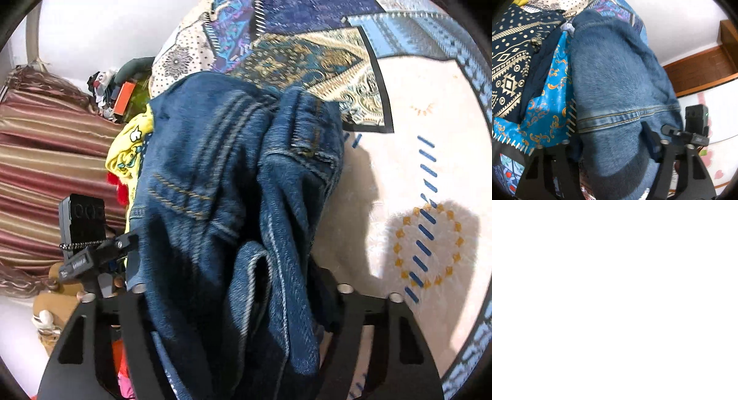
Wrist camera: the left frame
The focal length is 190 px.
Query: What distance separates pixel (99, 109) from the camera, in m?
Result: roughly 1.350 m
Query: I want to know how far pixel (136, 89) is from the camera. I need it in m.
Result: roughly 1.141 m
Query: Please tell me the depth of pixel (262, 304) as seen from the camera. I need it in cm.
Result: roughly 7.2 cm
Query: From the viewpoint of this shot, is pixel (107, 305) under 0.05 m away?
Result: no
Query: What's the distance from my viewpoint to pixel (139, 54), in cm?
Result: roughly 101.5 cm
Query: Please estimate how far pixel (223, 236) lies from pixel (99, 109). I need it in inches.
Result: roughly 83.6 in
